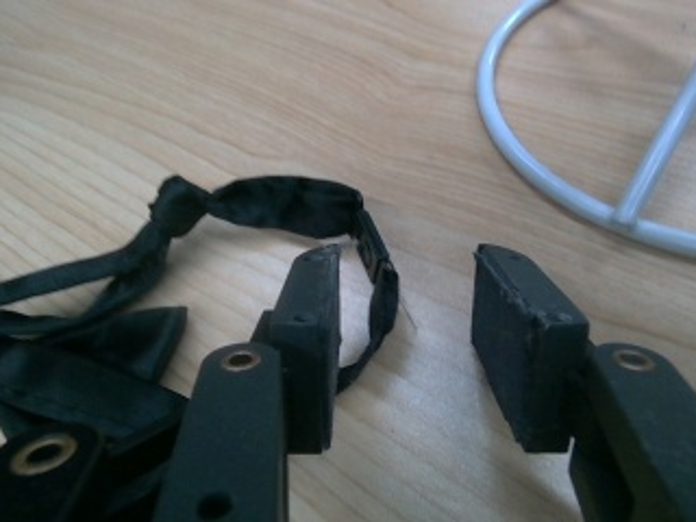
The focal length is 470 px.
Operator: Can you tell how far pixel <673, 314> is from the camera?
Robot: It's 4.1 inches away.
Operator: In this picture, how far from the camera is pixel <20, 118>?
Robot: The camera is 7.8 inches from pixel <20, 118>.
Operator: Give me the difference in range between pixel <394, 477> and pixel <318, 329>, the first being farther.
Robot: Around 1.0 inches deeper.
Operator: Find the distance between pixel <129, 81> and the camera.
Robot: The camera is 7.7 inches from pixel <129, 81>.
